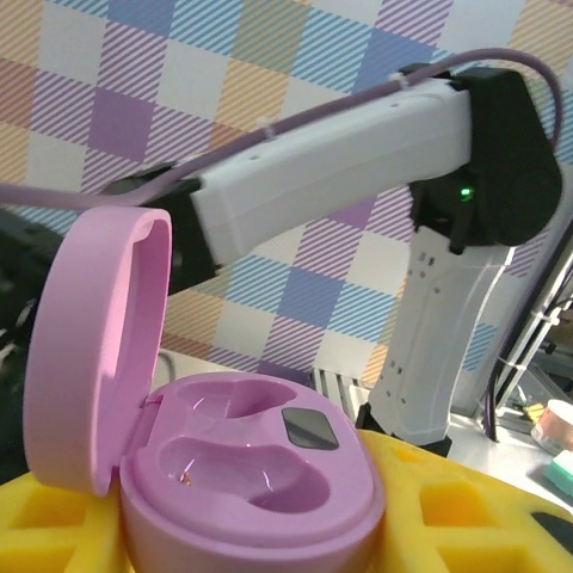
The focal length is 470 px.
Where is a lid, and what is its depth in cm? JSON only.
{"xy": [94, 357], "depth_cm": 6.4}
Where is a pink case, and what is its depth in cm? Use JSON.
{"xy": [254, 478], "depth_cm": 7.7}
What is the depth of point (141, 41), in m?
0.64
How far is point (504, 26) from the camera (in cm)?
61.1
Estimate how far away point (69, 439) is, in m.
0.07
